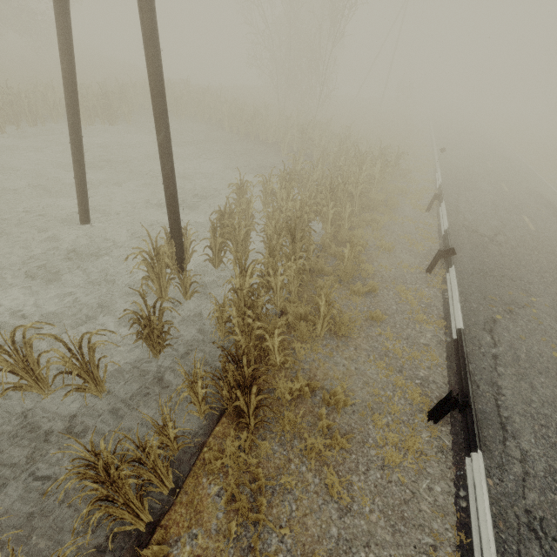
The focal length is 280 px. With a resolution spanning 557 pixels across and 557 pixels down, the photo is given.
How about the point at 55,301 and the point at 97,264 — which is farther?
the point at 97,264

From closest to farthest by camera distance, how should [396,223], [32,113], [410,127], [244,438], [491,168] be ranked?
[244,438], [396,223], [32,113], [491,168], [410,127]

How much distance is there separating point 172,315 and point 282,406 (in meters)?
3.32

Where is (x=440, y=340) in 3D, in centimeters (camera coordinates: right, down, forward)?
(385, 148, 661)

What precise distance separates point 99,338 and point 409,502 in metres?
6.26

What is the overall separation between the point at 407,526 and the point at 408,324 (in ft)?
13.4

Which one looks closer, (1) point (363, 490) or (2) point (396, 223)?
(1) point (363, 490)

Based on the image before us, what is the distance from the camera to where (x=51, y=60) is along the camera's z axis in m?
27.0

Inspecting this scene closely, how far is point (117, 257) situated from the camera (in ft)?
25.8

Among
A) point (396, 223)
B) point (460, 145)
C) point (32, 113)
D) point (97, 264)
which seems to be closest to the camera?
point (97, 264)

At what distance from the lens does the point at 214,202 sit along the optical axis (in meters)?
11.1

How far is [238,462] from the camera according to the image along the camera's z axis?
4.07m

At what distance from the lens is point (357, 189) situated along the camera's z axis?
1080 centimetres

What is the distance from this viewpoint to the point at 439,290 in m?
8.11

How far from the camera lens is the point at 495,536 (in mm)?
3809

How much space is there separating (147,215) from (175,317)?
4.98 metres

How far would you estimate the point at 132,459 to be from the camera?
12.0ft

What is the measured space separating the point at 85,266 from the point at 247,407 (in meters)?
6.10

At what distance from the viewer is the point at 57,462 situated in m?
4.15

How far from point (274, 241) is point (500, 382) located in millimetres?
5981

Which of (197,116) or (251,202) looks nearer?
(251,202)

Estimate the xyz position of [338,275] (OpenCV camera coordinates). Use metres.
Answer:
(1.75, -0.09, 8.08)
